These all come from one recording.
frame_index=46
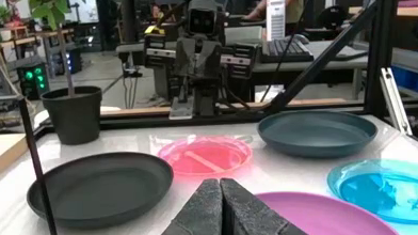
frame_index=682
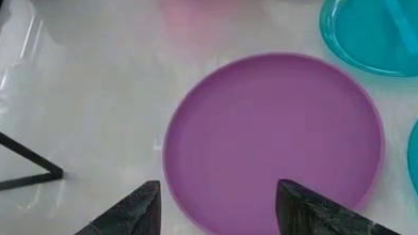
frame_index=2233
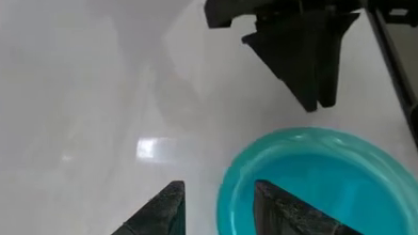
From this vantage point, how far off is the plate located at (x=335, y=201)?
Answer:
27.5 cm
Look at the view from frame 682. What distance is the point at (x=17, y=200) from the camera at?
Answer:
38.8 cm
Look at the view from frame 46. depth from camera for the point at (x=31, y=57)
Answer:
460.8 cm
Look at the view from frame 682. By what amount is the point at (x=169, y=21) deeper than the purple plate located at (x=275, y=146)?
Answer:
13.8 cm
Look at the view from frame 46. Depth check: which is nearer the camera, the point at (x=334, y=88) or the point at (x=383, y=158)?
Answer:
the point at (x=383, y=158)
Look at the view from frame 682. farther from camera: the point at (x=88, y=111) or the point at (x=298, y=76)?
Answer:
the point at (x=88, y=111)
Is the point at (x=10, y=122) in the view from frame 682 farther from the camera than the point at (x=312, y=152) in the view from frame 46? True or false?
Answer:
false
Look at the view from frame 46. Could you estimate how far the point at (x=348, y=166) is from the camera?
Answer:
51.4 cm
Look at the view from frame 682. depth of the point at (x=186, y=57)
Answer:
43.0 cm
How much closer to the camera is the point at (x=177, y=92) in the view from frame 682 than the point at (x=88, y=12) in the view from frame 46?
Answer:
388.5 cm
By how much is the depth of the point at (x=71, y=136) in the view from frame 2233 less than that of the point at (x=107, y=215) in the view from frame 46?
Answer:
7.8 cm
